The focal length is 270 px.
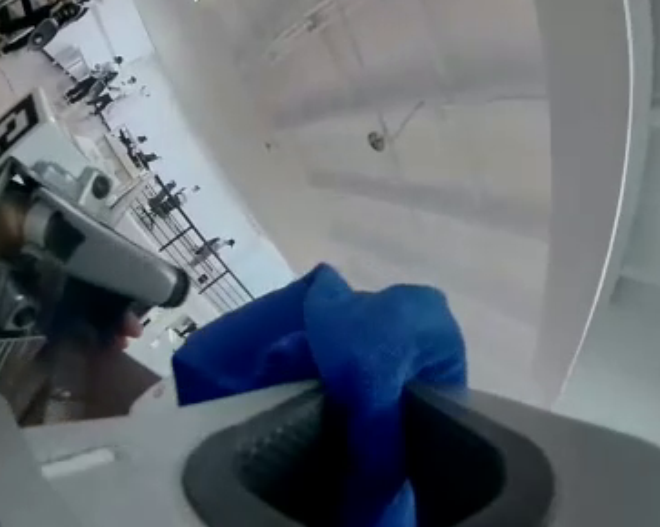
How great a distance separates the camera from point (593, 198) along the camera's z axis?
553 millimetres

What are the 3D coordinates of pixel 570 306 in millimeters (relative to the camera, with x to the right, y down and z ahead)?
(972, 198, 869)

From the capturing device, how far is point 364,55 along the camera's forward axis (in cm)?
236.3

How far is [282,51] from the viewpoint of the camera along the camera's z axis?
3213 mm

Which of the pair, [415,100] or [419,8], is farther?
[415,100]

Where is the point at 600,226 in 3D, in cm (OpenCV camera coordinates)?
(80.5, -9.9, 57.9)

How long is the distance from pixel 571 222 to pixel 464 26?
74.33 inches

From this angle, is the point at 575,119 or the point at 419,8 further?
the point at 419,8

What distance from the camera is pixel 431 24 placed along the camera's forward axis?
5.431ft

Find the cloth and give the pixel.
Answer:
(342,340)

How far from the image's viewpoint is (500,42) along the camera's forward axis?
53.95 inches

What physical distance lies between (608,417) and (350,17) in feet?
14.442

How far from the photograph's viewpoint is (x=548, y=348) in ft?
3.766

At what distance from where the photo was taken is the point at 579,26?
1.047 ft

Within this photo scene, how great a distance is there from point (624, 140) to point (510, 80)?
5.480 ft

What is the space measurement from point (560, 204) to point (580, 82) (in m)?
0.380

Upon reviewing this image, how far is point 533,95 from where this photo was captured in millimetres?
1442
